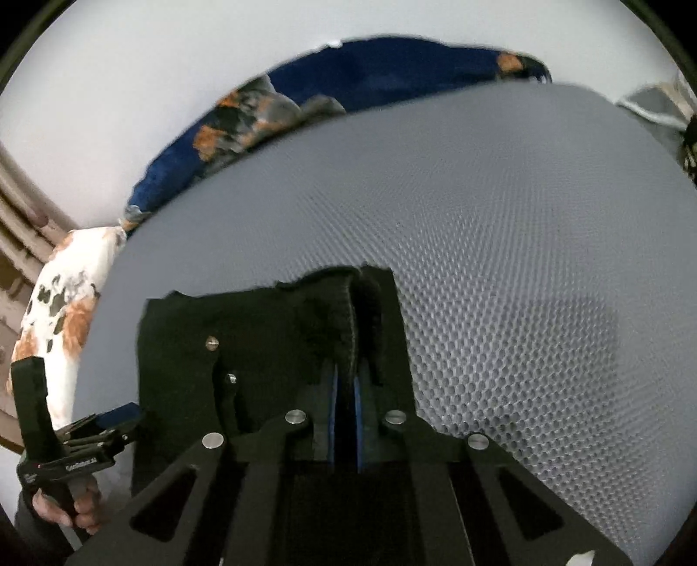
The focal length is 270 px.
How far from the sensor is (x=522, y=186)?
177 mm

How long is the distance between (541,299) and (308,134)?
0.38m

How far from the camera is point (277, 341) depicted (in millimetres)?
165

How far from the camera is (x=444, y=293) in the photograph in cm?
16.3

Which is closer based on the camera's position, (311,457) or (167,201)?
(311,457)

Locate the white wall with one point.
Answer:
[130,87]

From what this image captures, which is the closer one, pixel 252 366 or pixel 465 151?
pixel 252 366

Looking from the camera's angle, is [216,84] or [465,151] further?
[216,84]

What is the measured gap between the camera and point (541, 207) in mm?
161

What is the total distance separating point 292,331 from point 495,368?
123 millimetres

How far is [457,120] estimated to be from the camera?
0.821 feet

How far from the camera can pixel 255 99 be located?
33.4 cm

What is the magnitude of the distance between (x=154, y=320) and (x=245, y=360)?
12.8 cm

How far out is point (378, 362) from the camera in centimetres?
13.6

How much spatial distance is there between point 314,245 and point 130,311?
35.4 centimetres

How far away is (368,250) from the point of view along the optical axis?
20.4cm

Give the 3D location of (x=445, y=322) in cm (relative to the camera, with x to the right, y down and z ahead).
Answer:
(5.9, 1.7, 15.4)

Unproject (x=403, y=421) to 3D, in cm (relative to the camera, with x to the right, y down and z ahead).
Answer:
(1.8, 4.1, 7.8)
